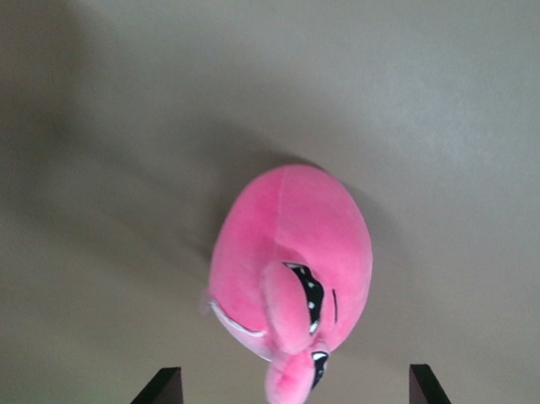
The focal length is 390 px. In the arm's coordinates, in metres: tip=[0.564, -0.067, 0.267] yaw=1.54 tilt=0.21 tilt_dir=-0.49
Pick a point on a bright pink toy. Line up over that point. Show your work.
Bright pink toy: pixel (291, 264)
Going straight down, the gripper lands at: (323, 254)
Error right in the picture ≈ -0.019 m
Error up in the picture ≈ 0.003 m
Picture right, in the arm's axes = (cos(yaw), sin(yaw)) = (cos(1.54), sin(1.54)) = (0.031, 1.000)
Picture up, in the arm's axes = (-sin(yaw), cos(yaw)) = (-1.000, 0.031)
Move = error right × picture right + error up × picture up = -0.019 × (0.031, 1.000) + 0.003 × (-1.000, 0.031) = (-0.004, -0.019) m
Target = tip + move = (0.564, -0.067) + (-0.004, -0.019) = (0.560, -0.086) m
Length of the move = √((-0.004)² + (-0.019)²) = 0.019 m
Lined up to begin with (within 0.02 m)? 0.019 < 0.02, so yes
